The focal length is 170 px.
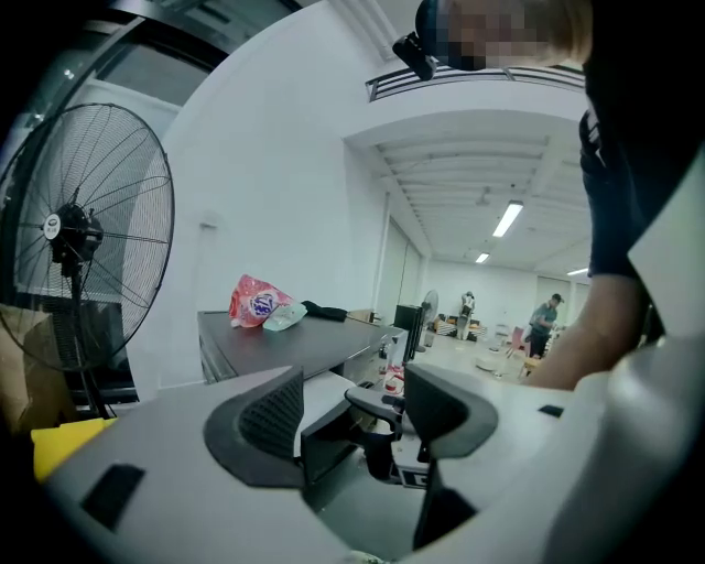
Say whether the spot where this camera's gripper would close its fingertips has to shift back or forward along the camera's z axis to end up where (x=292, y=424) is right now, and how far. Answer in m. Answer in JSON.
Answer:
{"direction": "back", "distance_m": 0.040}

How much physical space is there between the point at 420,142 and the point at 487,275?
449.1cm

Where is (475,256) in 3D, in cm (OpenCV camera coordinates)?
(360.7, -81.3, 426.5)

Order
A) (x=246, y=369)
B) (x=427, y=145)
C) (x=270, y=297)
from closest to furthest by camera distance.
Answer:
(x=246, y=369)
(x=270, y=297)
(x=427, y=145)

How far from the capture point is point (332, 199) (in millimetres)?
1375

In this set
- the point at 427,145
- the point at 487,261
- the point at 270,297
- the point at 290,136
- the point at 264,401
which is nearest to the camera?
the point at 264,401

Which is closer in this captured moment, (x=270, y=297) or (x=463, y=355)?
(x=270, y=297)

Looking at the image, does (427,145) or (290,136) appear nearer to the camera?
(290,136)

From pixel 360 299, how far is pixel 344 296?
0.376 meters

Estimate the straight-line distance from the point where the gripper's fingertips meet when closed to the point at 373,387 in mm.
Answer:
567

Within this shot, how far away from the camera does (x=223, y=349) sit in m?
0.291

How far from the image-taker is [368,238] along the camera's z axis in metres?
2.035

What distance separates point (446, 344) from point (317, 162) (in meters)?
4.427

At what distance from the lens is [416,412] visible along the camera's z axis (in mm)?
73

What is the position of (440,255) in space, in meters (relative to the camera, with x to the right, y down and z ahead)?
(2.827, -0.935, 5.061)

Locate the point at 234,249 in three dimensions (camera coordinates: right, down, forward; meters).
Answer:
(-0.656, -0.185, 0.780)

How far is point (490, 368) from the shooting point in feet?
7.756

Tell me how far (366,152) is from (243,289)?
197.9cm

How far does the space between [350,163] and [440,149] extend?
3.575 feet

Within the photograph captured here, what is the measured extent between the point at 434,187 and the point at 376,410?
293.0 centimetres

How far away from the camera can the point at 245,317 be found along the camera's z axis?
1.466ft

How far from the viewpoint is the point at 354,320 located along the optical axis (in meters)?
0.792

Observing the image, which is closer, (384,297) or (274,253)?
(274,253)

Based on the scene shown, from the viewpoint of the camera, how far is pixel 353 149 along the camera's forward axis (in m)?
1.496

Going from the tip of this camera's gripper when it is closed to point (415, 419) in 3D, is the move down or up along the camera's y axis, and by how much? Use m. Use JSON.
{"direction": "down", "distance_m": 0.022}

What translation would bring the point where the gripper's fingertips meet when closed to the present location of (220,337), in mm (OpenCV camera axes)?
(-344, 84, 230)

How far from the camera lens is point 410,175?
2128 millimetres
